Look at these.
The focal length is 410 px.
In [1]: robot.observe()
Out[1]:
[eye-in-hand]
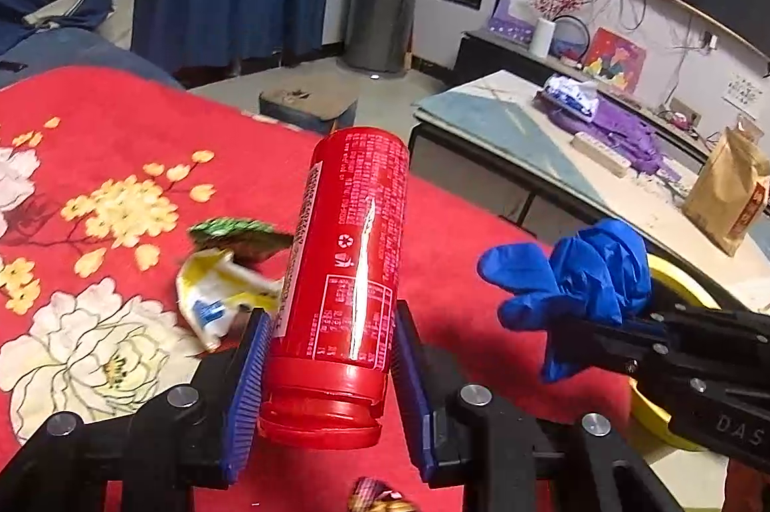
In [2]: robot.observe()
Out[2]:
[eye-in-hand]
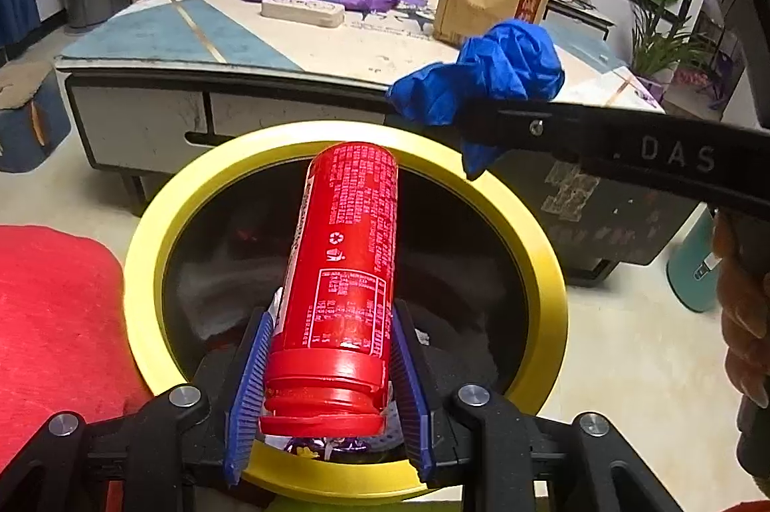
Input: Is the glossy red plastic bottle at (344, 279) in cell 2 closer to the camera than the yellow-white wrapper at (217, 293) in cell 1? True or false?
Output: true
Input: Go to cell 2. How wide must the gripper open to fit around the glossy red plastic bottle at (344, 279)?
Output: 30 mm
